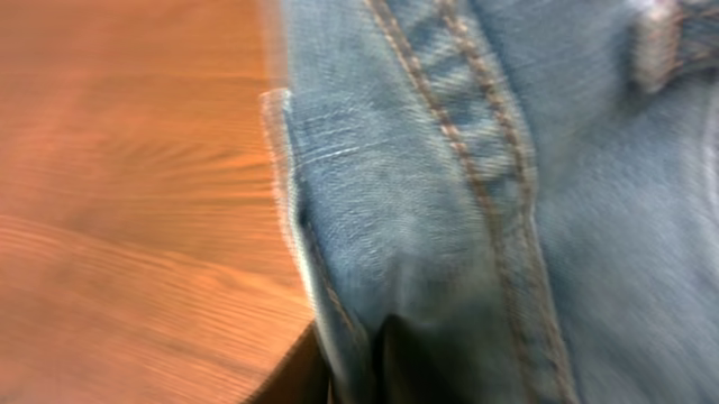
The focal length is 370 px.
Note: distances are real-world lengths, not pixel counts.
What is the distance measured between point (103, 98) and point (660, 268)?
612mm

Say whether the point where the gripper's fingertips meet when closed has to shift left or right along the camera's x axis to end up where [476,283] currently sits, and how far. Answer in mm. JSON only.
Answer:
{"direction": "right", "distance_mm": 95}

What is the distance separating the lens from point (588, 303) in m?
0.27

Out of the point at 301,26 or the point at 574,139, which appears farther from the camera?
the point at 301,26

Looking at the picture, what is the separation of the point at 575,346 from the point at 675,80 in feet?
0.77

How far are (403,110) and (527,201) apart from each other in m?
0.14

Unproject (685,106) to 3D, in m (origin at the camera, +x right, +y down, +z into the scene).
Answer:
(0.266, -0.076, 0.292)

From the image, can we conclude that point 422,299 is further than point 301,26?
No

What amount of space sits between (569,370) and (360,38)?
1.190ft

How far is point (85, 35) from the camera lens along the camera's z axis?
0.53m

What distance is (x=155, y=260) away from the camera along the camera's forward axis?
0.36 metres

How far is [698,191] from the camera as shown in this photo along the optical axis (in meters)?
0.27

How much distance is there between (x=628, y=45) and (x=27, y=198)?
66.2 cm

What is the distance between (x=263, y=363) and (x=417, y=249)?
15.9 centimetres

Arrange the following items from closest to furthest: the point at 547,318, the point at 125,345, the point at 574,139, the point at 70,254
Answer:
the point at 547,318, the point at 574,139, the point at 125,345, the point at 70,254

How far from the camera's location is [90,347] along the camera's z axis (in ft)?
1.14

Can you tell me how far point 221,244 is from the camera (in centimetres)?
35.0

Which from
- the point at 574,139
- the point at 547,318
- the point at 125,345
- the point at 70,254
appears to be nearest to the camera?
the point at 547,318

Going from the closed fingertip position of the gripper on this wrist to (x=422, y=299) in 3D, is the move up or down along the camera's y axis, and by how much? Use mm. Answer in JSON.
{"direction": "down", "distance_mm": 44}

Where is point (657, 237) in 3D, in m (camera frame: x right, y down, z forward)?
(0.224, 0.027, 0.268)

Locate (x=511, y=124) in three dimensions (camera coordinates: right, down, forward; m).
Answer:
(0.138, -0.068, 0.322)

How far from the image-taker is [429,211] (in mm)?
313

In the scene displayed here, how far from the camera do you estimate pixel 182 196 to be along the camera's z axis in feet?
1.25

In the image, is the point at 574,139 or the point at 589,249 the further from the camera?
the point at 574,139

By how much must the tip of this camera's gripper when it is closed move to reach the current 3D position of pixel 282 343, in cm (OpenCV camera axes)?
(-6.1, 8.5, 20.9)

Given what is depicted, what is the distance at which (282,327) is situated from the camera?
309mm

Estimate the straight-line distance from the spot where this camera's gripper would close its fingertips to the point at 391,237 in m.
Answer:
0.22
